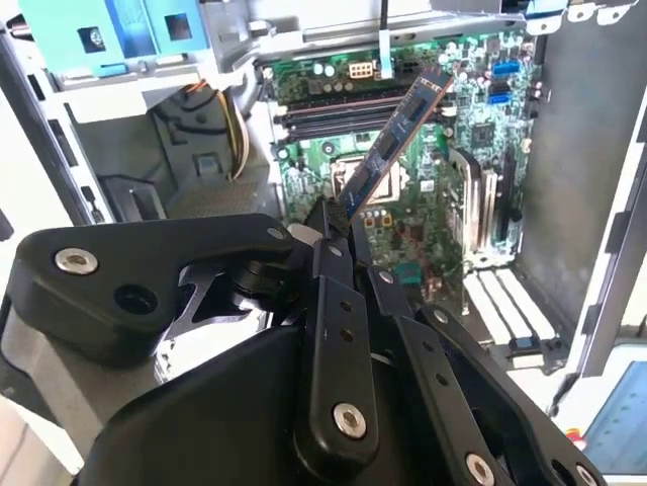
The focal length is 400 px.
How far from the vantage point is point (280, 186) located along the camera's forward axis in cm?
40.6

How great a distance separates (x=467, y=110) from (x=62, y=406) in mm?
379

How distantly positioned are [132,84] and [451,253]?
0.307 metres

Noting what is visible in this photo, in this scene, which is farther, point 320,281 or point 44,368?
point 320,281

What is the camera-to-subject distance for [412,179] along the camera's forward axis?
0.400 meters

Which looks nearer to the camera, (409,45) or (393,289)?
(393,289)

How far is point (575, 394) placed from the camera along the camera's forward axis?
54.1 centimetres

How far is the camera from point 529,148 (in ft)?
1.250

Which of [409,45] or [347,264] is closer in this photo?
[347,264]

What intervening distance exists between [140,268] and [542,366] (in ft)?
1.170

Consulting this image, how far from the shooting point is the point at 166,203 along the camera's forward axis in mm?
355

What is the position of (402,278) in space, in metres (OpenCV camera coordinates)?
(0.087, 0.040, 0.435)

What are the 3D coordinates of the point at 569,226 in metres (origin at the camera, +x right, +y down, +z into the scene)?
(0.213, -0.014, 0.341)

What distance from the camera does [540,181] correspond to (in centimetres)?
37.8

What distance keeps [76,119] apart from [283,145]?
0.603ft

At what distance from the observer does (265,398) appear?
0.068m

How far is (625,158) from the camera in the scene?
260mm

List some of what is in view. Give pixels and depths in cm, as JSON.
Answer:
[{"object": "memory stick", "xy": [397, 137], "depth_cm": 14.4}]
